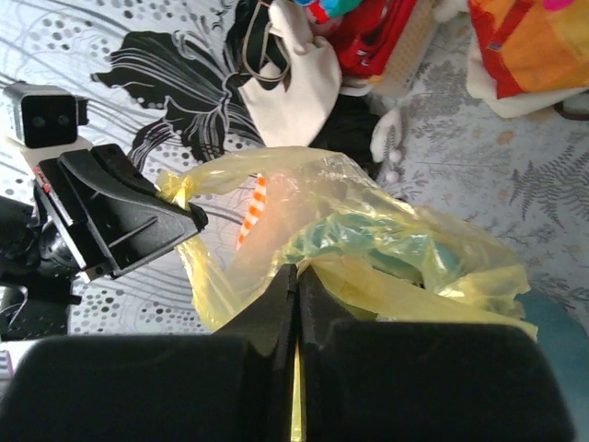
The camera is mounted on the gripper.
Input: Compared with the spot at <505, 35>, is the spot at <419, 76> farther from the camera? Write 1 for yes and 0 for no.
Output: 1
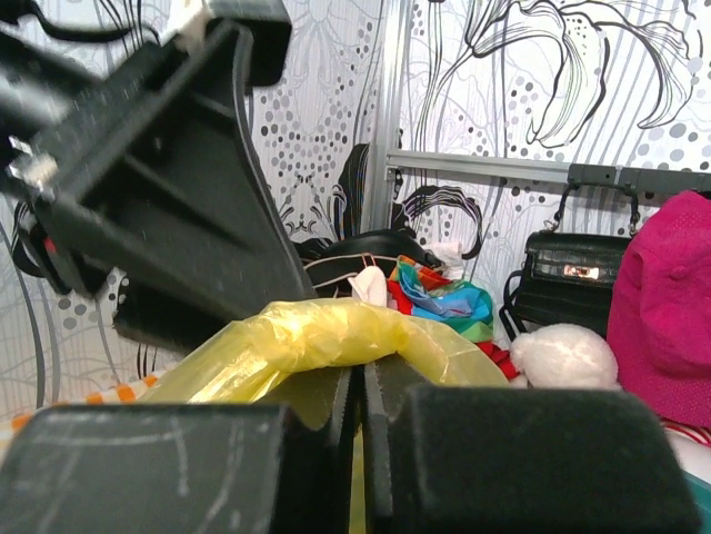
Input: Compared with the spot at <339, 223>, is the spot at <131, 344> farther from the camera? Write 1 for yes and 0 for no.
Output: 0
